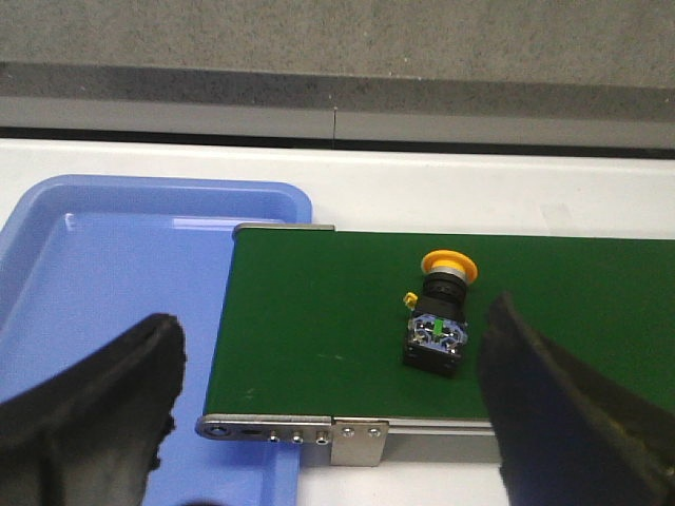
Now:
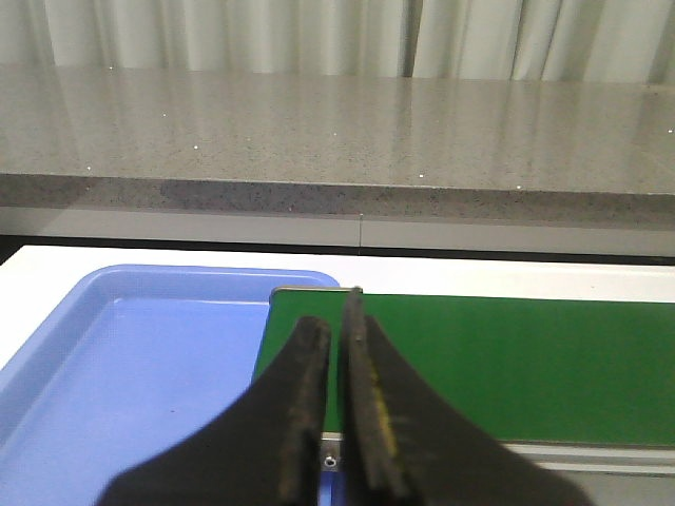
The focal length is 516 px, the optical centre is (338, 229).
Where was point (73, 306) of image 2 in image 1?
[16, 234]
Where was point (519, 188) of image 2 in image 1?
[516, 79]
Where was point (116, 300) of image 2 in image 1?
[66, 216]
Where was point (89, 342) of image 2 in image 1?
[42, 271]
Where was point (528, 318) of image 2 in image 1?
[510, 262]
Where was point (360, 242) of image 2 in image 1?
[334, 135]
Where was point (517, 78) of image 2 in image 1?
out of view
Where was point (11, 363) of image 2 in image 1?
out of view
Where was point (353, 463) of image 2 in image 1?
on the gripper
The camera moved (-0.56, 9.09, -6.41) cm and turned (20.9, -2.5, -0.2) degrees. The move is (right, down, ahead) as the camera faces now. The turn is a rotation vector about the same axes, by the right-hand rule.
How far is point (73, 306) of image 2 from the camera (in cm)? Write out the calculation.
Match in image 1: (16, 234)
Lens distortion: small
Corrected for the turn = (16, 234) rotated by (-20.9, 2.5, 0.2) degrees = (24, 428)
Parallax in y = 428 - 306 = 122 px
Pixels from centre = 428 - 229 = 199 px
Depth = (focal length × move down - pixels from centre × move ahead) / parallax = (516 × 9.09 - 199 × (-6.41)) / 122 = (4690.44 - (-1275.59)) / 122 = 5966.03 / 122 = 48.9 cm
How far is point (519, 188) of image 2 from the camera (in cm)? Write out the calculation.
Match in image 1: (516, 79)
Lens distortion: small
Corrected for the turn = (516, 79) rotated by (-20.9, 2.5, 0.2) degrees = (535, 271)
Parallax in y = 271 - 188 = 83 px
Pixels from centre = 271 - 229 = 42 px
Depth = (focal length × move down - pixels from centre × move ahead) / parallax = (516 × 9.09 - 42 × (-6.41)) / 83 = (4690.44 - (-269.22)) / 83 = 4959.66 / 83 = 59.8 cm
